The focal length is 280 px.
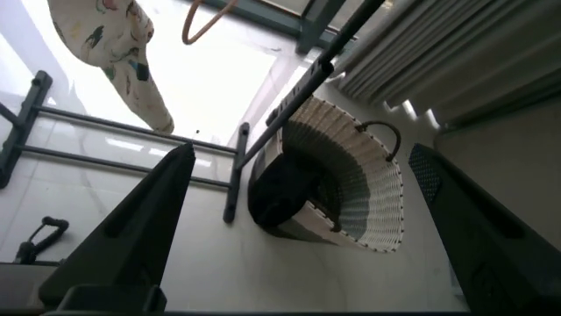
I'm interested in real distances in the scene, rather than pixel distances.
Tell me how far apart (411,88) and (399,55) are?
0.806ft

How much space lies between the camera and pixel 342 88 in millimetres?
1434

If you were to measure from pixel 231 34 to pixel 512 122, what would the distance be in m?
1.36

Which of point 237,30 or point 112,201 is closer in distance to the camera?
point 112,201

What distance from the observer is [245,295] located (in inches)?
41.33

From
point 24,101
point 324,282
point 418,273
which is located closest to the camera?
point 24,101

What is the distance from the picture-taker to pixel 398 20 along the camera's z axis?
106.1cm

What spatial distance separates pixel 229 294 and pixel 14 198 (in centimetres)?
75.7

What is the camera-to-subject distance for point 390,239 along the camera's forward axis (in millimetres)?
839

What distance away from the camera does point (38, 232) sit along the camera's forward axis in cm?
87.8

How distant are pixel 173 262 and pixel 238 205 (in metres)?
0.30

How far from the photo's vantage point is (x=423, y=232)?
140.8cm

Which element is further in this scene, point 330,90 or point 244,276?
point 330,90

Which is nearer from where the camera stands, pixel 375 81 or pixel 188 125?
pixel 188 125

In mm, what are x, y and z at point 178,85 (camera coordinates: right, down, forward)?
(-409, -295, 1166)

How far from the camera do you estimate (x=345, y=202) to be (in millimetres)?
1079

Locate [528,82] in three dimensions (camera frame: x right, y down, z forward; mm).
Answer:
(1094, -327, 1239)

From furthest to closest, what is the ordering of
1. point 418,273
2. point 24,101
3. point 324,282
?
point 418,273, point 324,282, point 24,101

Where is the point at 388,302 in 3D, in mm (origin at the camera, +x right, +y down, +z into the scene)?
(481, 631, 1238)

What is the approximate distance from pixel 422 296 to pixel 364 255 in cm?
35.7

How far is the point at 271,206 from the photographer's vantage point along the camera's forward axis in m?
0.72

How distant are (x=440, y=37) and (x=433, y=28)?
2.26 inches

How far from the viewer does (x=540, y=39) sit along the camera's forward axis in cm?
107.2
